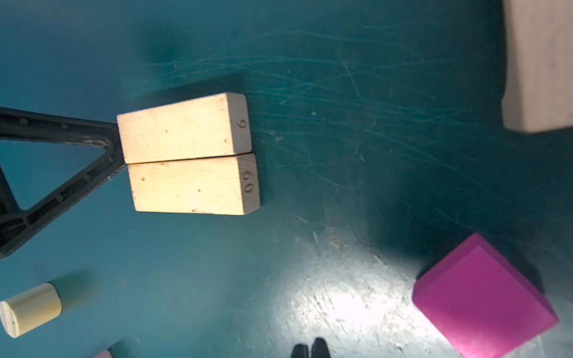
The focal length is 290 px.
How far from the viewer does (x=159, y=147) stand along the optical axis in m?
0.151

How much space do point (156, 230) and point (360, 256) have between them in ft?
0.418

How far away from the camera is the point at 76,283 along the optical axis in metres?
0.243

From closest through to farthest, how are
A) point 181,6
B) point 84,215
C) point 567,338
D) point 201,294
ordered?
point 567,338 → point 181,6 → point 201,294 → point 84,215

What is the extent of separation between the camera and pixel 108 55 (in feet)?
0.596

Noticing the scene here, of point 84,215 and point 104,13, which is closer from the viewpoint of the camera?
point 104,13

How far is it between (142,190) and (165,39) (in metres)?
0.075

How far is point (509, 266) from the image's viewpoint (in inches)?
3.60

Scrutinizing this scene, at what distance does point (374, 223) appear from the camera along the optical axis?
118 mm

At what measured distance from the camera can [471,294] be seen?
0.298 feet

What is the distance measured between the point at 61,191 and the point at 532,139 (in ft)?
0.627

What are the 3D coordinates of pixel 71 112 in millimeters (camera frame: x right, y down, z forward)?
(-143, -41, 208)

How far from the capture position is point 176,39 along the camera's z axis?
0.155 meters

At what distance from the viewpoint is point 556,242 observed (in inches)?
3.53

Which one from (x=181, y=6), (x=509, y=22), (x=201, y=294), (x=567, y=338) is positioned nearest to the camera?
(x=509, y=22)

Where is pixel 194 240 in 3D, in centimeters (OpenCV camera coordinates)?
(-5.2, 3.3, 17.1)

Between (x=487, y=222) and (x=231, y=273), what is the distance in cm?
12.2

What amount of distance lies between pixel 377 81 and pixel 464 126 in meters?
0.034

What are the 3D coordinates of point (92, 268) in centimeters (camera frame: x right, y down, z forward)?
(-14.5, 6.4, 22.8)

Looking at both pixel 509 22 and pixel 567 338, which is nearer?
pixel 509 22

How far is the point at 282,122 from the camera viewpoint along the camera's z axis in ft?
0.434

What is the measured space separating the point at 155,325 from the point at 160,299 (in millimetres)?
21

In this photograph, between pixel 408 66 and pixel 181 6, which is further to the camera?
pixel 181 6
